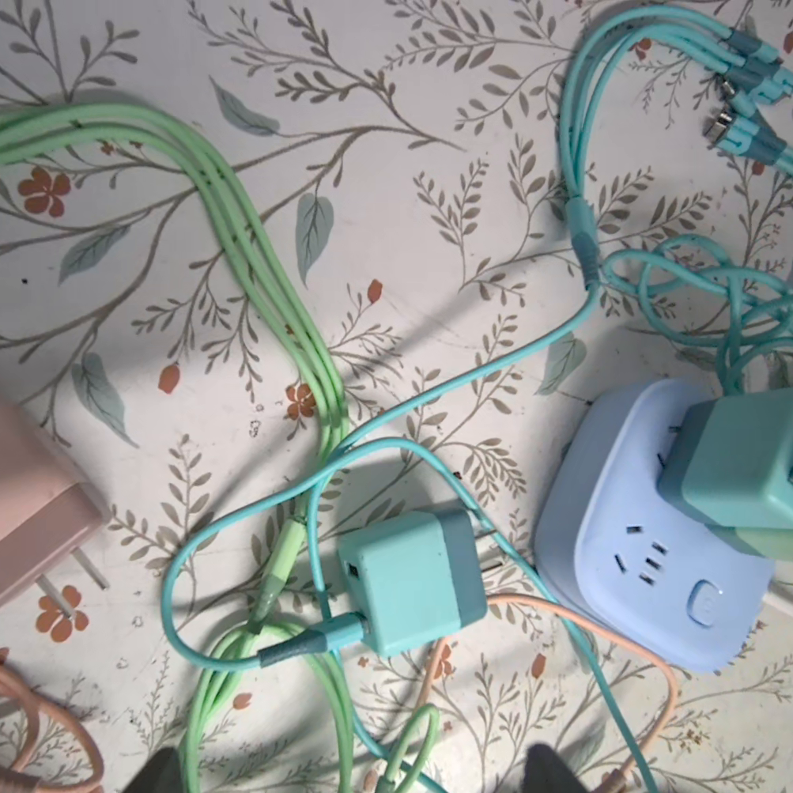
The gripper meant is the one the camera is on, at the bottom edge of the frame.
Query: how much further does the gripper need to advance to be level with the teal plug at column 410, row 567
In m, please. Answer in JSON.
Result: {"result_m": 0.091}
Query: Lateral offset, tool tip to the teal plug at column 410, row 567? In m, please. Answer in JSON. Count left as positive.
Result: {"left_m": -0.023}
